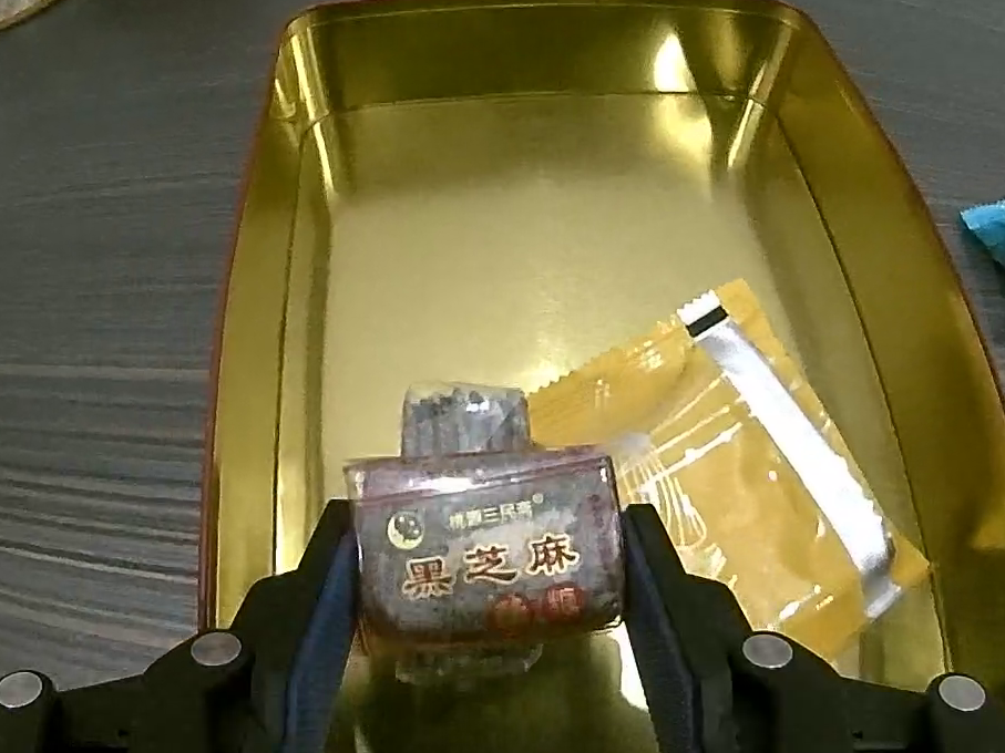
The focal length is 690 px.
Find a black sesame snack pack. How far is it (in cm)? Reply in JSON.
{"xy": [484, 549], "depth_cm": 10.6}
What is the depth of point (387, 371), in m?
0.19
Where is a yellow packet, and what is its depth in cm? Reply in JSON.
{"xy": [750, 465], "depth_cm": 15.0}
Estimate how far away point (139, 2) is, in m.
0.29
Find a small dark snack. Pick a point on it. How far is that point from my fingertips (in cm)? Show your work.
Where the fingertips would meet: at (486, 516), depth ≈ 13.1 cm
Small dark snack: at (463, 420), depth ≈ 13.9 cm
Ahead = object depth - fingertip depth = 13.9 - 13.1 = 0.8 cm
Right of the fingertips ≈ -0.5 cm
Down from the fingertips ≈ -1.8 cm
Total distance = sqrt(ahead^2 + right^2 + down^2) = sqrt(0.8^2 + (-0.5)^2 + (-1.8)^2) = 2.0 cm
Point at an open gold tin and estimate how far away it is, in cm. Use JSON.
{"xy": [307, 255], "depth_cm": 20.2}
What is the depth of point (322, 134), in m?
0.23
